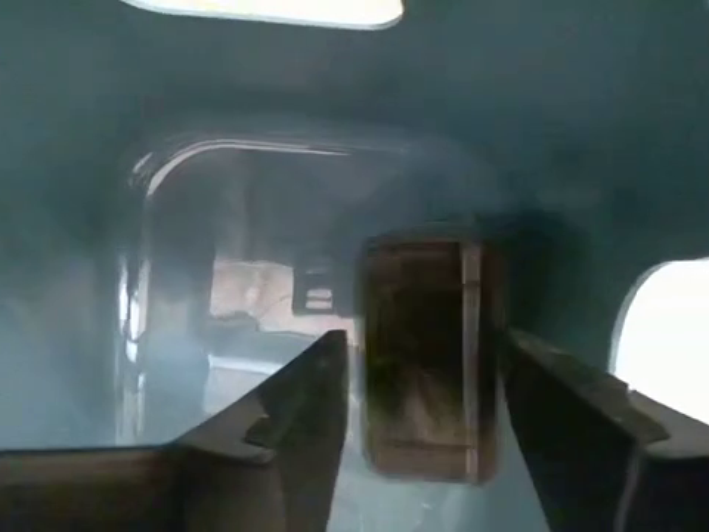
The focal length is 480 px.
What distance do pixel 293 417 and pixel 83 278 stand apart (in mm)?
145

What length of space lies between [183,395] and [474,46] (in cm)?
16.9

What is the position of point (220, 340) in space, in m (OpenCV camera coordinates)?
(-0.053, 0.030, 0.194)

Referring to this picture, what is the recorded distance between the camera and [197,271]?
7.52 inches

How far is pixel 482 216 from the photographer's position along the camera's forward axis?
0.169 meters

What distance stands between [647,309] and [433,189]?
97mm

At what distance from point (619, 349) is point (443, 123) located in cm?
8.4

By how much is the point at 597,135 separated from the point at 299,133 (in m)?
0.106

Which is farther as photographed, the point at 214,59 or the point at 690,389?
the point at 690,389

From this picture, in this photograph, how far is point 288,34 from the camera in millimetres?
109

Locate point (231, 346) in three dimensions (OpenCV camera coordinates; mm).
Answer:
(-49, 32, 194)

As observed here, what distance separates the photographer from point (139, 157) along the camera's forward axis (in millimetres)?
180

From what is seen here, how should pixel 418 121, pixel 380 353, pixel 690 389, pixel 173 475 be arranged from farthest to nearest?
pixel 690 389 > pixel 418 121 > pixel 380 353 > pixel 173 475

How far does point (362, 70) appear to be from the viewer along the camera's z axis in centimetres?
12.3

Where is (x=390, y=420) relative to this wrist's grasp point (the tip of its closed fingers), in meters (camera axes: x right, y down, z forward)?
(-0.009, 0.017, 0.004)

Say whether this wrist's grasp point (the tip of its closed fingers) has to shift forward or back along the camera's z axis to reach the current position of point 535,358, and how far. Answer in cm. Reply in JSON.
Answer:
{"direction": "back", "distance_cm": 2.2}

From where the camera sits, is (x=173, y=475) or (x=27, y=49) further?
(x=27, y=49)

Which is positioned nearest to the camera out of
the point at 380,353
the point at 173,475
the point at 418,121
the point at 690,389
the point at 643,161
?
the point at 173,475

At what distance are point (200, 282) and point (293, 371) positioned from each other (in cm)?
12.0

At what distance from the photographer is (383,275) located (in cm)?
11.3

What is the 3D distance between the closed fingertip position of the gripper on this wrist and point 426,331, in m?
0.005

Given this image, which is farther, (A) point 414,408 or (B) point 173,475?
(A) point 414,408

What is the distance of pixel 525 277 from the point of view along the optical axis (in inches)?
5.85

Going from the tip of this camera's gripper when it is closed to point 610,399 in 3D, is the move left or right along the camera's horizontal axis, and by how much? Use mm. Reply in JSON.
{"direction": "right", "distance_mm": 20}

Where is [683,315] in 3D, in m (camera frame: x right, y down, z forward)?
(0.128, 0.019, 0.178)

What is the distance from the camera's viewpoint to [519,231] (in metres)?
0.156

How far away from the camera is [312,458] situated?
0.073 metres
